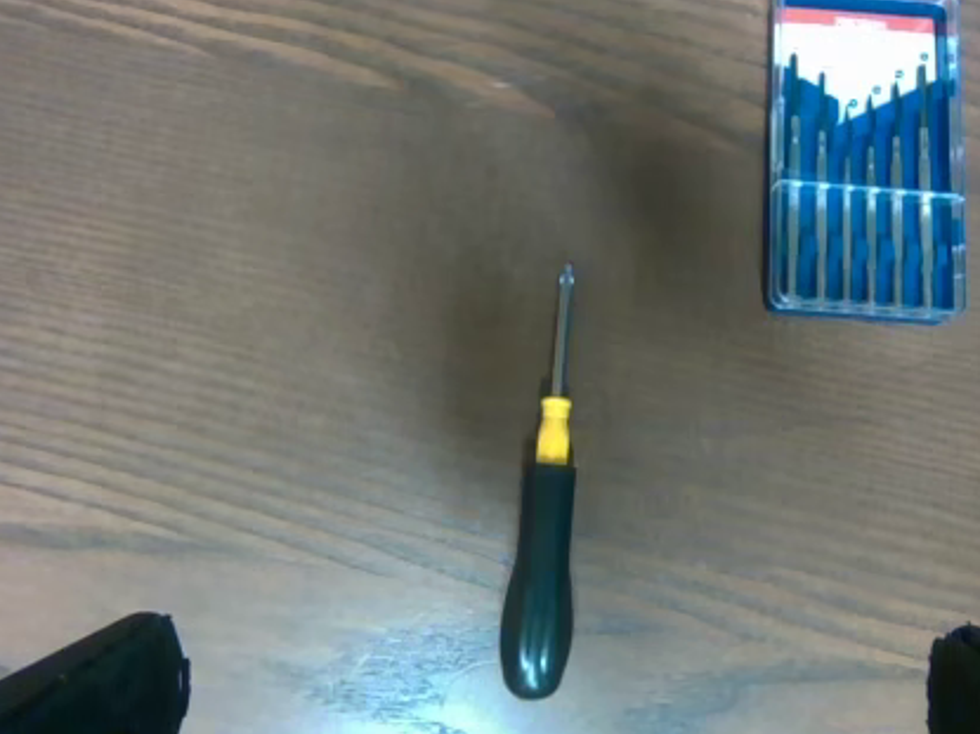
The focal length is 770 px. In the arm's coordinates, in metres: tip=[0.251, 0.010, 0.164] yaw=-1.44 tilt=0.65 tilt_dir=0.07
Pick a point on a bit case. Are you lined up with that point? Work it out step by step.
Bit case: pixel (867, 133)
Where the gripper would land if lowered straight down: (533, 587)
Gap right in the picture ~ 0.126 m
Gap up in the picture ~ 0.169 m
Picture right, in the arm's axes = (cos(yaw), sin(yaw)) = (cos(-1.44), sin(-1.44)) = (0.130, -0.991)
Picture up, in the arm's axes = (-sin(yaw), cos(yaw)) = (0.991, 0.130)
Move = gap right * picture right + gap up * picture up = 0.126 * (0.130, -0.991) + 0.169 * (0.991, 0.130) = (0.184, -0.103) m
Target = tip + move = (0.251, 0.010) + (0.184, -0.103) = (0.435, -0.093) m
Distance to move = sqrt(0.184**2 + (-0.103)**2) = 0.211 m
Lined up (within 0.02 m)? 0.211 >= 0.02, so no
